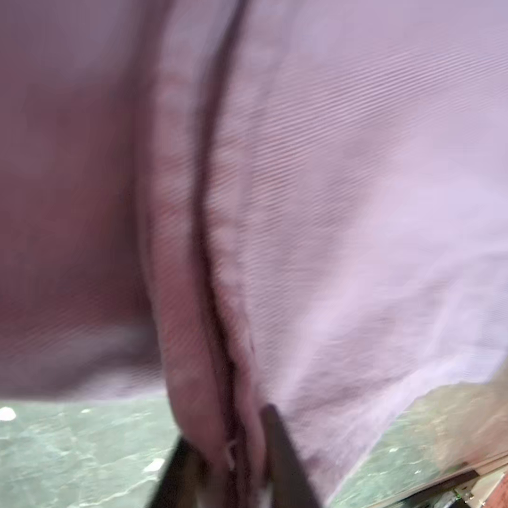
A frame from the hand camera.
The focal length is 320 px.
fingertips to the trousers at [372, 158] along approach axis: 45 mm
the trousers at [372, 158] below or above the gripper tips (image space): above
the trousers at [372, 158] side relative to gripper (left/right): right
